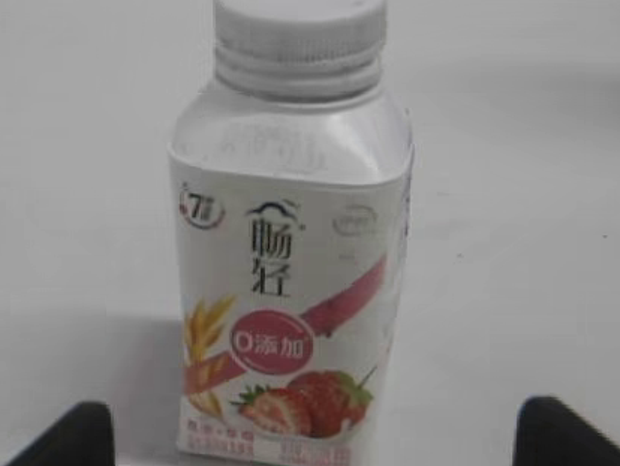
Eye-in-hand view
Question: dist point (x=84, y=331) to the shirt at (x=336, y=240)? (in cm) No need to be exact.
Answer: I can't tell, because I don't see any shirt.

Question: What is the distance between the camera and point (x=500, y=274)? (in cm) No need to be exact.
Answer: 29 cm or so.

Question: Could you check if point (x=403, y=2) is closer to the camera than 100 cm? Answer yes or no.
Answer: Yes.

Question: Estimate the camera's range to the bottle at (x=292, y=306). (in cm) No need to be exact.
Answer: Depth: 17 cm.

